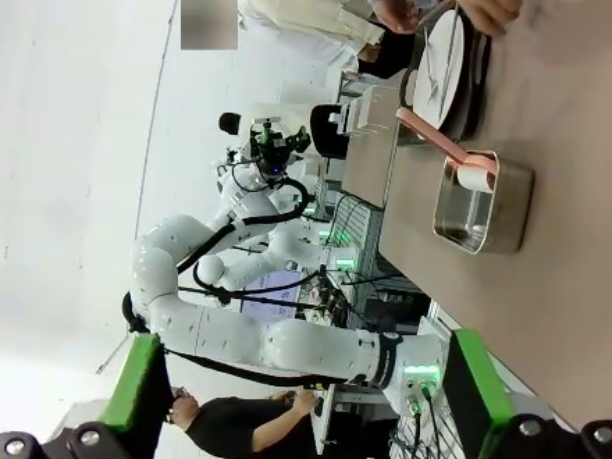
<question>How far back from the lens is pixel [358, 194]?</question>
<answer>2.53m</answer>
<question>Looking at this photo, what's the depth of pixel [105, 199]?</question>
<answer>4.47m</answer>
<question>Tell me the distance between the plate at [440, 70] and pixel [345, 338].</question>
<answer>0.58m</answer>
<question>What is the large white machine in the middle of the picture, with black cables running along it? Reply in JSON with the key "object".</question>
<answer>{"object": "robot arm"}</answer>
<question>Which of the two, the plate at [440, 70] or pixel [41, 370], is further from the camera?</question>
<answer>pixel [41, 370]</answer>
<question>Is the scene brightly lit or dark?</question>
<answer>Brightly lit</answer>
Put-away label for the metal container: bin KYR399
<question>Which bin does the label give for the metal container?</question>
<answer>The label says the metal container goes in bin KYR399.</answer>
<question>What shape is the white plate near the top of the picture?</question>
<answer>Round</answer>
